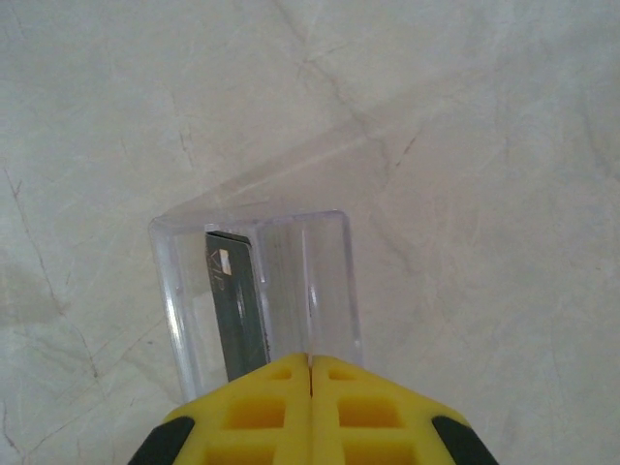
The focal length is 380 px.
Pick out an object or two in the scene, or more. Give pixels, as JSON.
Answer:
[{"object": "clear tray", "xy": [254, 219]}]

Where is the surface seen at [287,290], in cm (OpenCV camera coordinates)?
(-1.0, 3.0, 20.1)

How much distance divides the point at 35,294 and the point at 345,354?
0.527 ft

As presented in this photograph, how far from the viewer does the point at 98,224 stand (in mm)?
182

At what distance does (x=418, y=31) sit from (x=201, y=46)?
10.8 cm

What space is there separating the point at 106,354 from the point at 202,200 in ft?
0.30

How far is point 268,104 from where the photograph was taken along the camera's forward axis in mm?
186

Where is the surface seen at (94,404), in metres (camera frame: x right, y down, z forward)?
(-0.109, 0.088, 0.195)

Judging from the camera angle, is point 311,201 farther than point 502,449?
No

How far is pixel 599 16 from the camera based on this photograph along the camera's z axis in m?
0.21

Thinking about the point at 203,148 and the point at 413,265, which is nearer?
the point at 203,148

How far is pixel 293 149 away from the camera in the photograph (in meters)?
0.19

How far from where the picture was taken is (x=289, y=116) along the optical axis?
0.19 metres

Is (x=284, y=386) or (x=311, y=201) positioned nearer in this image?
(x=284, y=386)

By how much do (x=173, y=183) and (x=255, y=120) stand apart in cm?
5.0

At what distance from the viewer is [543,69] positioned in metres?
0.21

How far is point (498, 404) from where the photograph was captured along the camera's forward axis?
23.5cm

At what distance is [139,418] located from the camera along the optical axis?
0.20 metres
